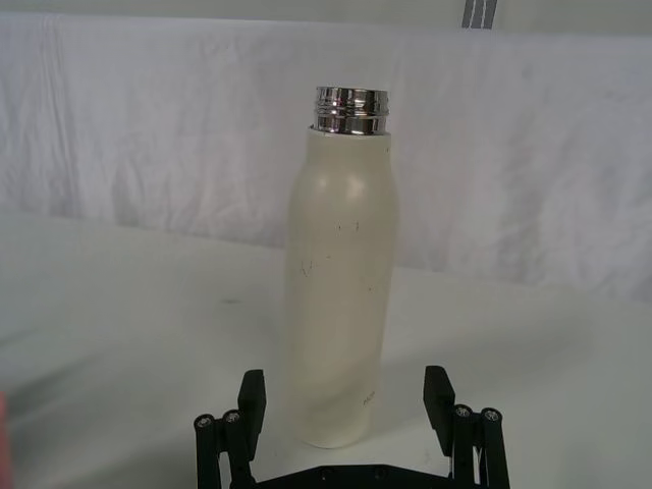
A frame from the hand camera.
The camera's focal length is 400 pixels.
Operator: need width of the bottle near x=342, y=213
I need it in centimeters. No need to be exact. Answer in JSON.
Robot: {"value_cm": 6}
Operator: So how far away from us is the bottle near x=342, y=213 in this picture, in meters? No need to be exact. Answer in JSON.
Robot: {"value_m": 0.20}
